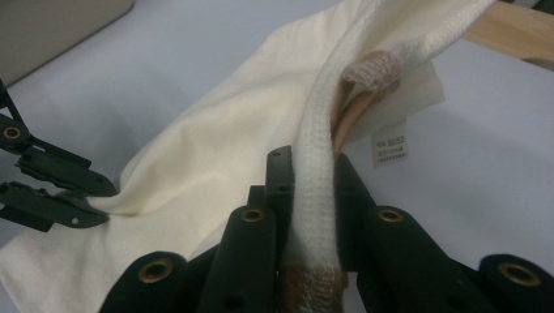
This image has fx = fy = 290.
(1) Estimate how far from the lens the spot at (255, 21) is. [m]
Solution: 0.312 metres
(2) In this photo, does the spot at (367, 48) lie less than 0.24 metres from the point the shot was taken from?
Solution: yes
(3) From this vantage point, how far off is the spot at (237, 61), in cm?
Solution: 28.1 centimetres
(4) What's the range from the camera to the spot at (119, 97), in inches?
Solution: 11.1 inches
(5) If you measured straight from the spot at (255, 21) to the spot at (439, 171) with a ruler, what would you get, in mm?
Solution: 240 millimetres
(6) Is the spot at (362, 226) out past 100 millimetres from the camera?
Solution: no
